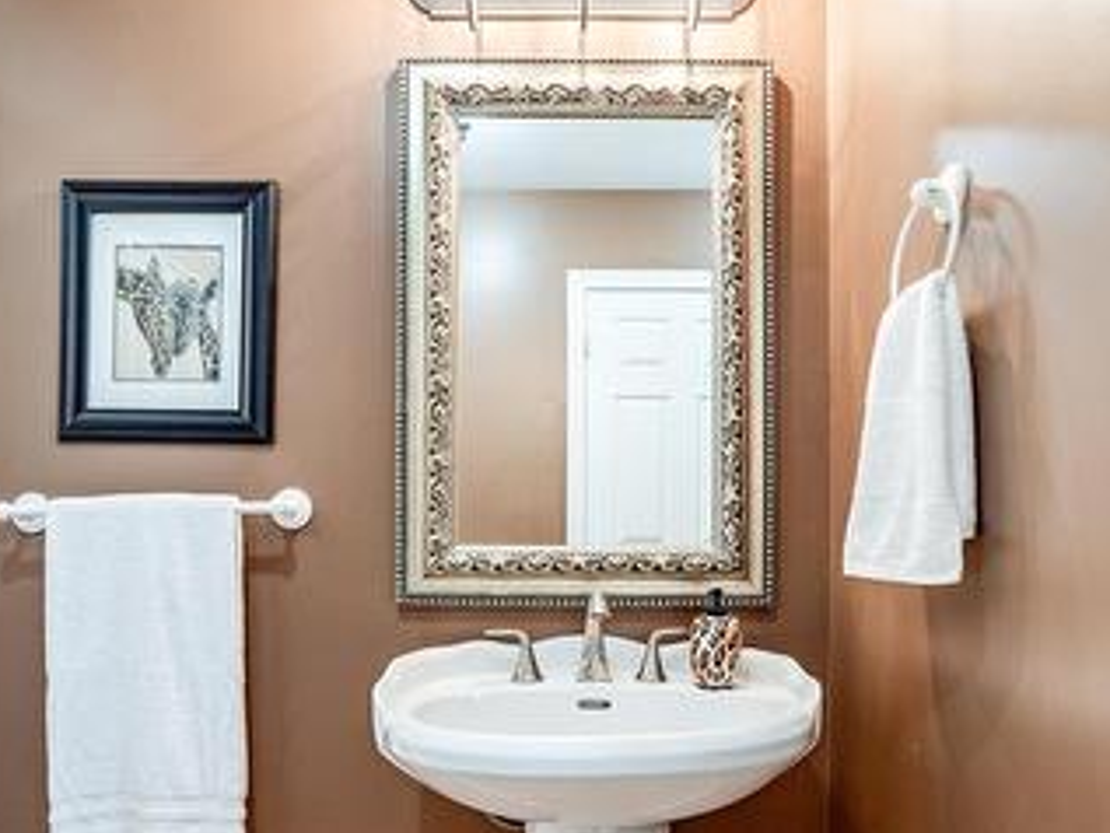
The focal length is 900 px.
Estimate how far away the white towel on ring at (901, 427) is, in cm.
103.3
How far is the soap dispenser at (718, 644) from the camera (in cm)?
145.1
